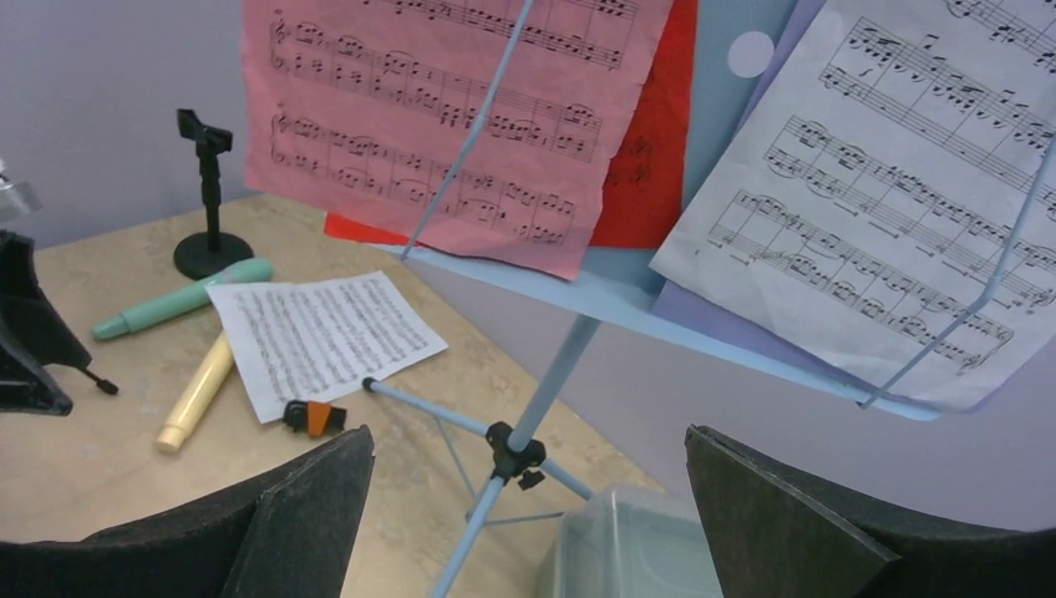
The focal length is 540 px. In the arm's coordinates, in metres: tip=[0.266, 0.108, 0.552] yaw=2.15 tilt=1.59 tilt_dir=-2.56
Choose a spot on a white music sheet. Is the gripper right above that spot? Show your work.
White music sheet: at (837, 237)
Where the gripper would land: below the picture
Offset right in the picture ≈ 0.161 m
Offset up in the picture ≈ 0.143 m
Picture right, in the arm's axes = (cos(yaw), sin(yaw)) = (cos(2.15), sin(2.15)) = (-0.547, 0.837)
Picture up, in the arm's axes = (-sin(yaw), cos(yaw)) = (-0.837, -0.547)
Move = offset right * picture right + offset up * picture up = 0.161 * (-0.547, 0.837) + 0.143 * (-0.837, -0.547) = (-0.208, 0.057) m
New position = tip + move = (0.266, 0.108) + (-0.208, 0.057) = (0.058, 0.165) m
Distance to move = sqrt((-0.208)^2 + 0.057^2) = 0.216 m
Lined up (within 0.02 m)? 0.216 >= 0.02, so no
